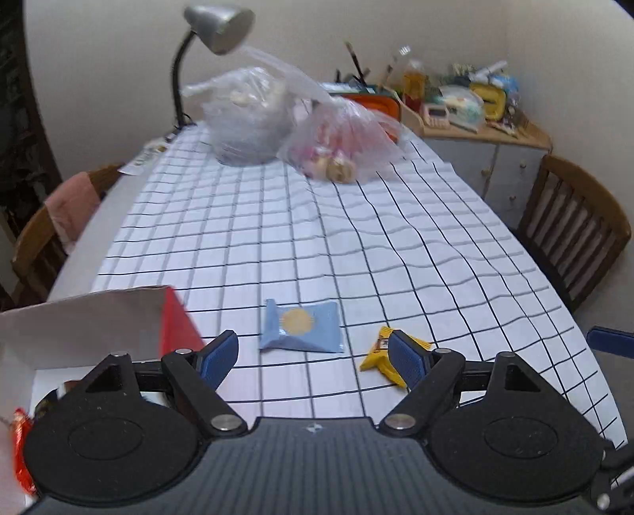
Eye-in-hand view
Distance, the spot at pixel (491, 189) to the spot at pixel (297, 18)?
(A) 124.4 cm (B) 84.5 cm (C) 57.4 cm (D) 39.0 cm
(B) 84.5 cm

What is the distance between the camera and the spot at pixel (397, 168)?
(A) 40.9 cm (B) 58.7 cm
(B) 58.7 cm

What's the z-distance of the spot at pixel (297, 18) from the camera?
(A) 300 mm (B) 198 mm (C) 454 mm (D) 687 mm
(D) 687 mm

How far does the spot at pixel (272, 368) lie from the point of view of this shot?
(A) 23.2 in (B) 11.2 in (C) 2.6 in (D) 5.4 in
(B) 11.2 in

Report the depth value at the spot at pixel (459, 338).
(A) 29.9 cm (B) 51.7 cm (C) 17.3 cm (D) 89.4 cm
(A) 29.9 cm

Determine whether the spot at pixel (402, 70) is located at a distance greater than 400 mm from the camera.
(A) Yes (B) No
(A) Yes

